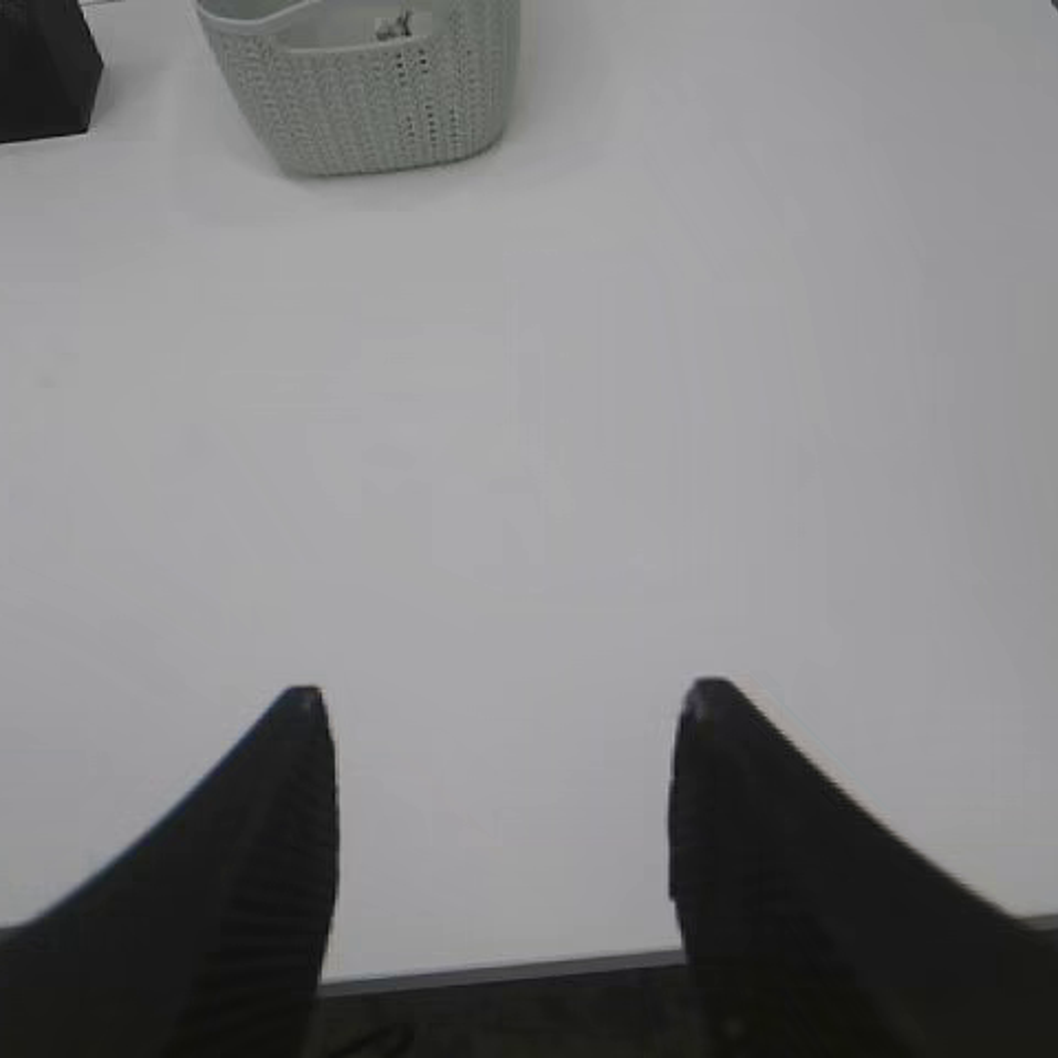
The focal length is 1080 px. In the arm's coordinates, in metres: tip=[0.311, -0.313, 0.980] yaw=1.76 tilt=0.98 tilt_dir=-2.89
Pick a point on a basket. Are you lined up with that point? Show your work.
Basket: pixel (338, 100)
Going straight down, the gripper lands at: (556, 985)
Error right in the picture ~ -0.085 m
Error up in the picture ~ 0.378 m
Picture right, in the arm's axes = (cos(yaw), sin(yaw)) = (cos(1.76), sin(1.76)) = (-0.188, 0.982)
Picture up, in the arm's axes = (-sin(yaw), cos(yaw)) = (-0.982, -0.188)
Move = error right * picture right + error up * picture up = -0.085 * (-0.188, 0.982) + 0.378 * (-0.982, -0.188) = (-0.355, -0.155) m
Target = tip + move = (0.311, -0.313) + (-0.355, -0.155) = (-0.044, -0.468) m
Length of the move = sqrt((-0.355)**2 + (-0.155)**2) = 0.387 m
Lined up (within 0.02 m)? 0.387 >= 0.02, so no
